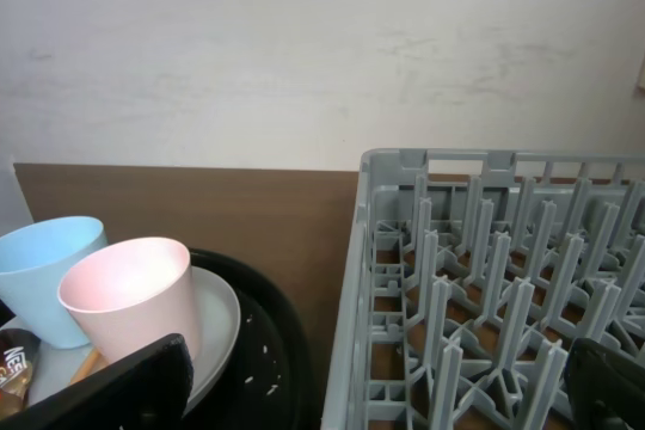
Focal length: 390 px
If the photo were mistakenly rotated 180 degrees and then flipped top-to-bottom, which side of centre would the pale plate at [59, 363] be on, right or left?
right
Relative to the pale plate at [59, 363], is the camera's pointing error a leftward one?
no
